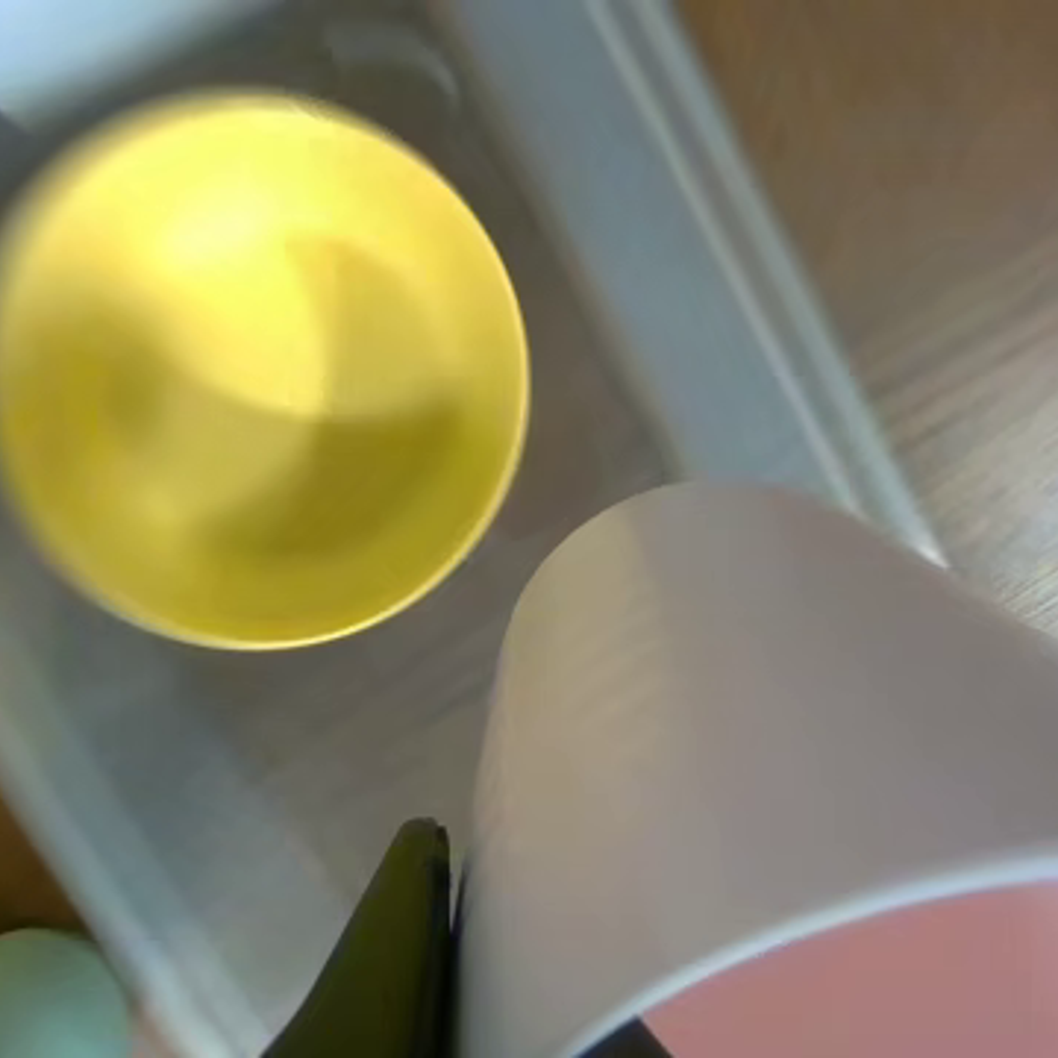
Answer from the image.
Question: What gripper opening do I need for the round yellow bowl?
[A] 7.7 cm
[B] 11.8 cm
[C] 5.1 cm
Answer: B

